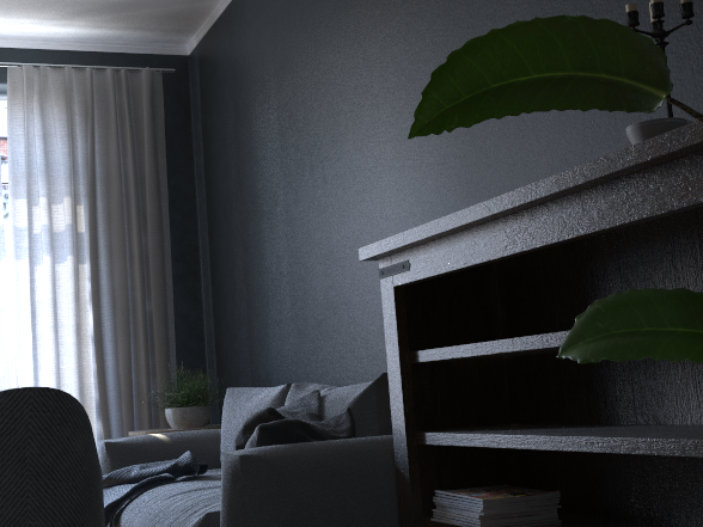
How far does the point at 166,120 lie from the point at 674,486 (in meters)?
4.70

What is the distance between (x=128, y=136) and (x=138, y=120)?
16cm

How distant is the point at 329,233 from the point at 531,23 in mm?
3583

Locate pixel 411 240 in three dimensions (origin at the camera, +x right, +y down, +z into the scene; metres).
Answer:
(0.16, -0.06, 2.89)

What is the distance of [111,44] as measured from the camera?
653 centimetres

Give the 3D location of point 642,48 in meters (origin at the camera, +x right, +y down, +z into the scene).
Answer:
(0.29, -0.22, 1.09)

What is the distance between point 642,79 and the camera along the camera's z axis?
1.12m

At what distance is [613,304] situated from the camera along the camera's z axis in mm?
1081

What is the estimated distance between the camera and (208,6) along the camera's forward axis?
6082 mm

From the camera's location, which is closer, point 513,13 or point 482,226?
point 482,226

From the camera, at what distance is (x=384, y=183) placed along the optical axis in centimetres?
413

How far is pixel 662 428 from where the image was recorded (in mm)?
2461

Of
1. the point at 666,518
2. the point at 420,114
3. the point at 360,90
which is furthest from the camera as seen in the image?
the point at 360,90

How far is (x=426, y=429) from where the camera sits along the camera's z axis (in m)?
3.14

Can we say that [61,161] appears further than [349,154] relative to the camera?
Yes

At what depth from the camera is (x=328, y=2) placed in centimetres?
461

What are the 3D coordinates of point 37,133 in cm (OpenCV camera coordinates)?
(-185, -77, 613)

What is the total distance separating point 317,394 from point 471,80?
112 inches

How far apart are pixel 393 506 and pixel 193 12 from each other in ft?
12.7

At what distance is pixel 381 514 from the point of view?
10.3 feet

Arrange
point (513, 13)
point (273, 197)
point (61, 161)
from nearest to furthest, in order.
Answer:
point (513, 13) < point (273, 197) < point (61, 161)

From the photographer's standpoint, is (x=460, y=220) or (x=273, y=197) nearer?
(x=460, y=220)

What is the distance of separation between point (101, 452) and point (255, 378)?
1.01 m
